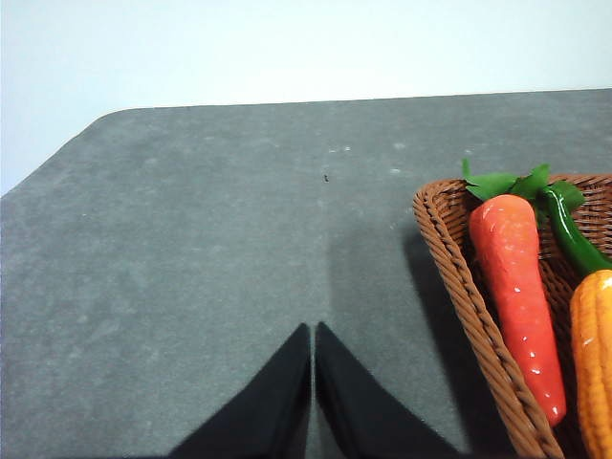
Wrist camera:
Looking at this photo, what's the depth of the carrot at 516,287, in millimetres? 248 mm
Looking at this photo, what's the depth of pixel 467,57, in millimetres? 694 mm
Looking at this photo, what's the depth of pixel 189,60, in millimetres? 685 mm
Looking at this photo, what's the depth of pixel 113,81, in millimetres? 699 mm
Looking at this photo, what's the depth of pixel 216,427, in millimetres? 75 mm
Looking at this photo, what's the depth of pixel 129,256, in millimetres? 369 mm
